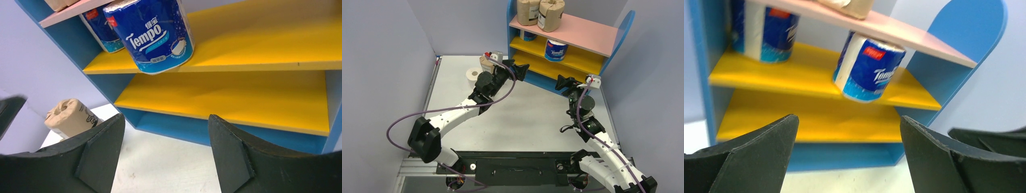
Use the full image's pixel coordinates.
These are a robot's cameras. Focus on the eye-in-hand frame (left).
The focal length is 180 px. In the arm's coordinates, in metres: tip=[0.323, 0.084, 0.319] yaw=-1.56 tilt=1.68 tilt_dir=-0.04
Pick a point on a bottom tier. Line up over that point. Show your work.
Bottom tier: pixel (242, 96)
Going straight down, the gripper lands at: (214, 188)
Gap right in the image ≈ 0.090 m
Gap up in the image ≈ 0.162 m
Image right, in the arm's axes = (cos(yaw), sin(yaw)) = (cos(-1.56), sin(-1.56)) = (0.011, -1.000)
Image up, in the arm's axes = (-sin(yaw), cos(yaw)) = (1.000, 0.011)
Move = gap right × image right + gap up × image up = 0.090 × (0.011, -1.000) + 0.162 × (1.000, 0.011) = (0.163, -0.088) m
New position = tip + move = (0.323, 0.084) + (0.163, -0.088) = (0.486, -0.004) m
Distance to move = √(0.163² + (-0.088)²) = 0.185 m
Lined up already (within 0.02 m)? 0.185 ≥ 0.02, so no
